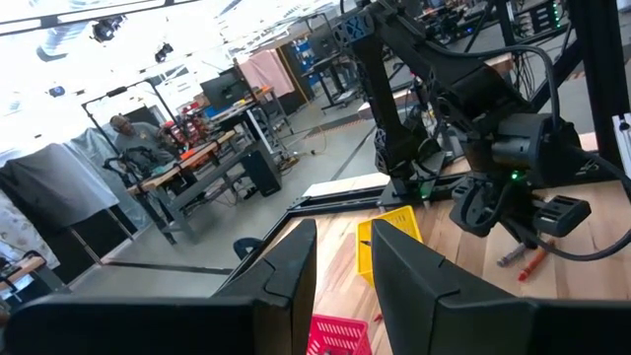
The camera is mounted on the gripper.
Along the gripper's own axes, the red-orange crayon is offset from the fingertips by 27.0 cm to the right, 21.6 cm down and 26.7 cm forward.
The Euclidean distance from the gripper fingertips to the red basket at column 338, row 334 is 40.0 cm.
